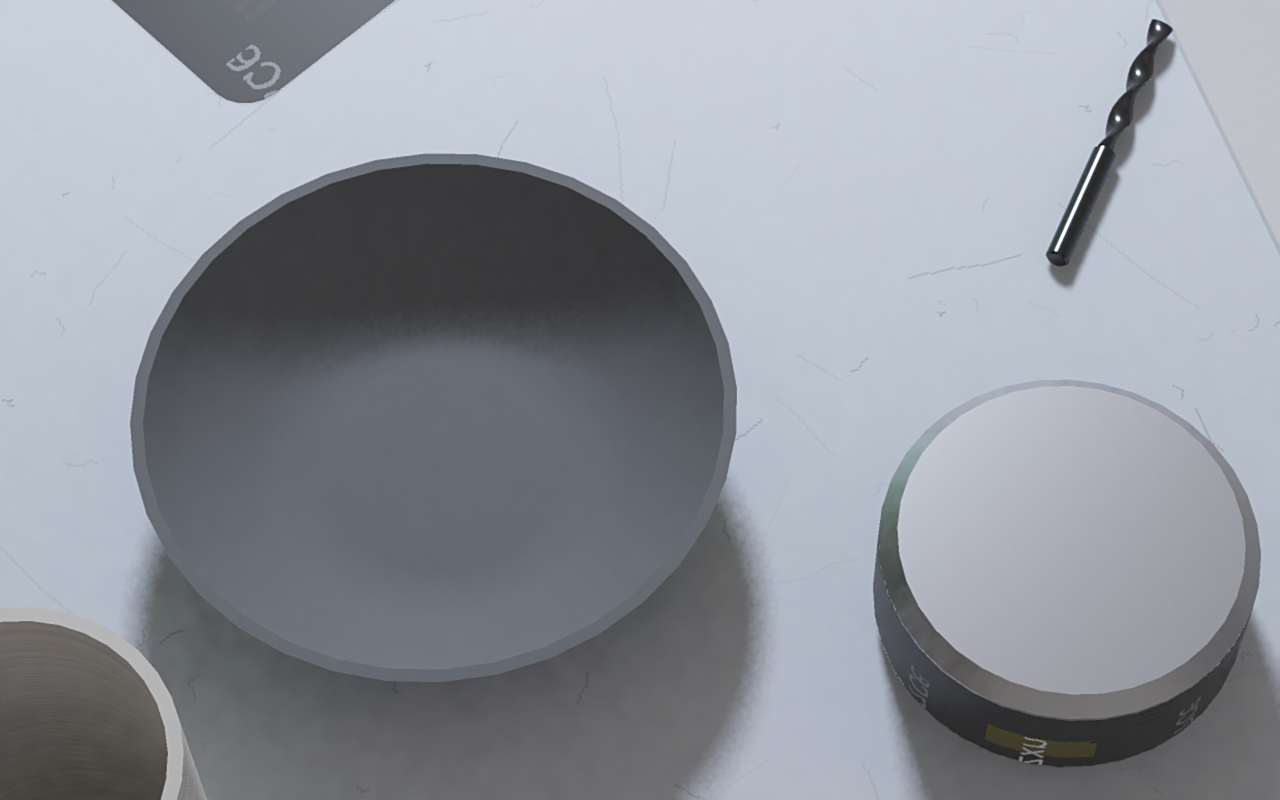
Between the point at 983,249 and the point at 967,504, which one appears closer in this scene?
the point at 967,504

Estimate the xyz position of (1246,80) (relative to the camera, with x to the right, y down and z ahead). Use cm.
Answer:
(30.2, -15.9, 160.3)

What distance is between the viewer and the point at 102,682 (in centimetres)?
65.0

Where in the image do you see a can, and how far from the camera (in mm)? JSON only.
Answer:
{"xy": [1064, 573], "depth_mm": 710}

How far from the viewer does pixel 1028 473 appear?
2.370ft

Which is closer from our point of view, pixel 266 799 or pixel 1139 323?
pixel 266 799

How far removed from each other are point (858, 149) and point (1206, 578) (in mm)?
159

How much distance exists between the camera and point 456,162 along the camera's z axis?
770 millimetres

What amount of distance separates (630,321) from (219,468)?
0.338ft

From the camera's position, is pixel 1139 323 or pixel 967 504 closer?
pixel 967 504

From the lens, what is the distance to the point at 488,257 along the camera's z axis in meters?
0.779

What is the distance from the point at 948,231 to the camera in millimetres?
796

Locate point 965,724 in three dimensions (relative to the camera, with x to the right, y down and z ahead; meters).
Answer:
(0.072, 0.072, 0.717)

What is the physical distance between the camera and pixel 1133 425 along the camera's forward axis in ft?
2.389

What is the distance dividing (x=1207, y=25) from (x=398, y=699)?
3.220 feet

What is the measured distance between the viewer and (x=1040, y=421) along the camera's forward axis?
729 millimetres

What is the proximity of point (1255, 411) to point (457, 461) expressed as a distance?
0.191 m

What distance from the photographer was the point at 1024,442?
28.60 inches
